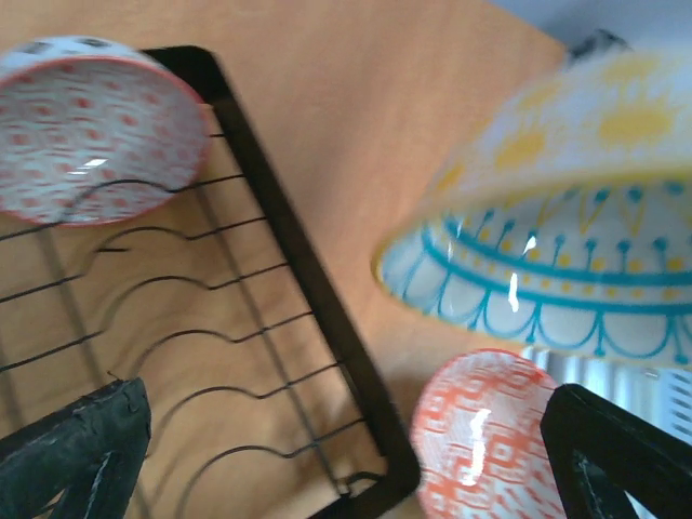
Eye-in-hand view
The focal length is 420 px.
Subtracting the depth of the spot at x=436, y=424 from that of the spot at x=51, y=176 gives -43 mm.
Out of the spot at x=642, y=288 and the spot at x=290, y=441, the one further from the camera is the spot at x=290, y=441.
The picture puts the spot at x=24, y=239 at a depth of 257 mm.
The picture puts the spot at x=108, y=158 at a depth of 267 mm.
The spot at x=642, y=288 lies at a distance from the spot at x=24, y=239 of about 316 mm.
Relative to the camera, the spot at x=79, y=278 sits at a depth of 258 mm.
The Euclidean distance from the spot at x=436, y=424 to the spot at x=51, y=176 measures 289 mm.
